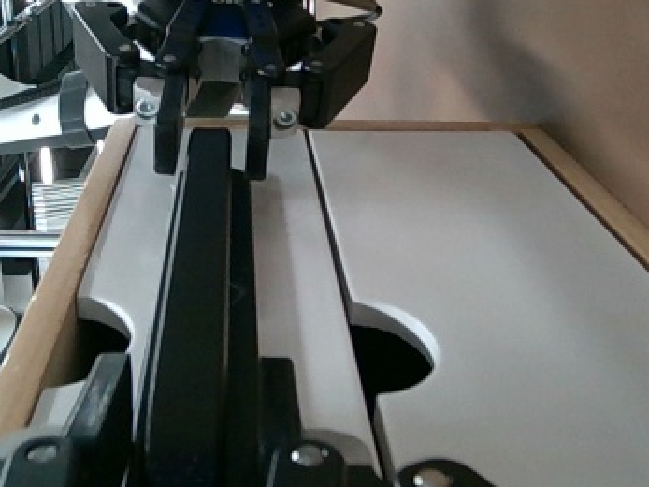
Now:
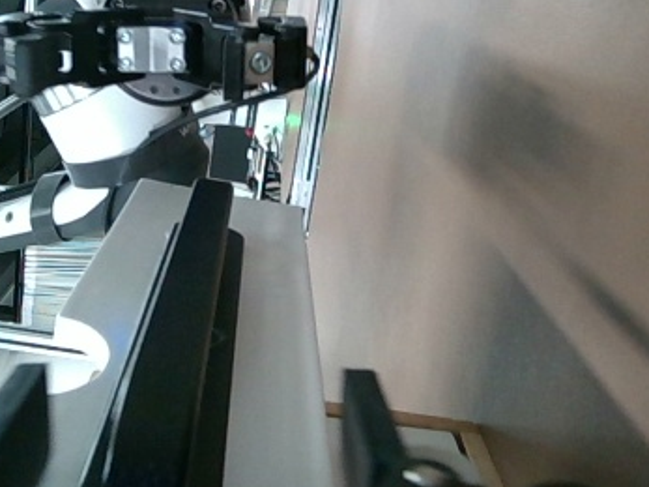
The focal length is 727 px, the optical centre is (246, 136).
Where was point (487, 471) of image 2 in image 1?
[552, 147]
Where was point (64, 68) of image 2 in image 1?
moved
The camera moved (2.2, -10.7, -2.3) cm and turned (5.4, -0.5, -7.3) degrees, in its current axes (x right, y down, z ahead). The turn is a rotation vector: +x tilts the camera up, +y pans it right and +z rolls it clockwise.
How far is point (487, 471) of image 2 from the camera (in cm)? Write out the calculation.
In image 1: (552, 147)
Lens distortion: small
Corrected for the turn = (552, 147) rotated by (-5.4, 0.5, 7.3) degrees = (554, 256)
Parallax in y = 256 − 471 = -215 px
Pixels from centre = 256 − 136 = 120 px
Depth = (focal length × move down − pixels from centre × move ahead) / parallax = (727 × (-10.7) − 120 × (-2.3)) / (-215) = (-7778.9 − (-276)) / (-215) = -7502.9 / (-215) = 34.9 cm
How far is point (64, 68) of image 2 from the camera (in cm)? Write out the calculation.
In image 1: it moved, so can't triangulate
Estimated depth ≈ 31.2 cm
